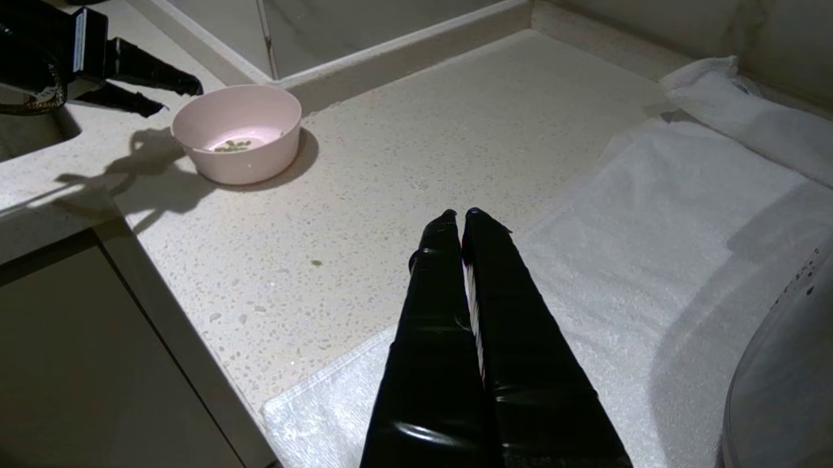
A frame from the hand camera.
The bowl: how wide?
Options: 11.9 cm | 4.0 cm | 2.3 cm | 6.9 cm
11.9 cm
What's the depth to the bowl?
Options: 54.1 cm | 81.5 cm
54.1 cm
